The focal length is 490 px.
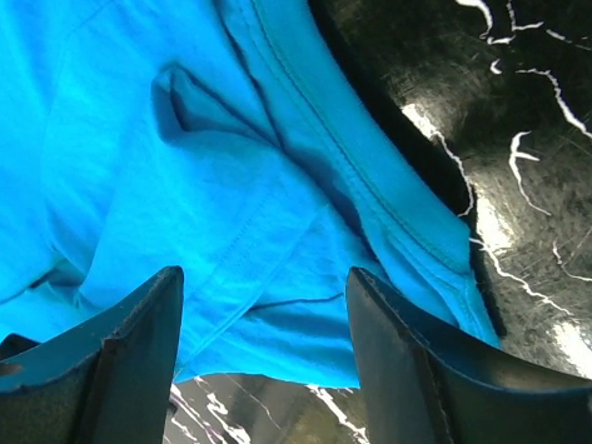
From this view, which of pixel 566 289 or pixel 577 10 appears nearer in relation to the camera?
pixel 577 10

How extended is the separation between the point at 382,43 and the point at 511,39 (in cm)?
3.2

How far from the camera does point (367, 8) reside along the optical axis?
0.131m

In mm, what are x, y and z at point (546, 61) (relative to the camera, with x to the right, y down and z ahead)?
(60, -39, 120)

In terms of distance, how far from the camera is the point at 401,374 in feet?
0.305

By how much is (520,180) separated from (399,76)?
0.148 feet

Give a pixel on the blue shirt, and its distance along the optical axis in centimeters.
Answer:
(178,120), 17.3 centimeters

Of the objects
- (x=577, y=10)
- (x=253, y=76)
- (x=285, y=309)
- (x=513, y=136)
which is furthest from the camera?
(x=285, y=309)

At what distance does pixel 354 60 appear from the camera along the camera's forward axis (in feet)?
0.464

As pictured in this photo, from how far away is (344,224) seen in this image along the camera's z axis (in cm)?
17.4

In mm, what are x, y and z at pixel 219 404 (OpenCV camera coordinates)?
(-53, 126, 336)

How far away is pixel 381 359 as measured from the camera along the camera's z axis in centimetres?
10.9

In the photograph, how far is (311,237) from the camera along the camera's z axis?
182 mm

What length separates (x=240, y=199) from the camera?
0.578 feet

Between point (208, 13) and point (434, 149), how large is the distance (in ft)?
0.259

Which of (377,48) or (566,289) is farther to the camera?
(566,289)

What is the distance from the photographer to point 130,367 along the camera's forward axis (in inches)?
3.71
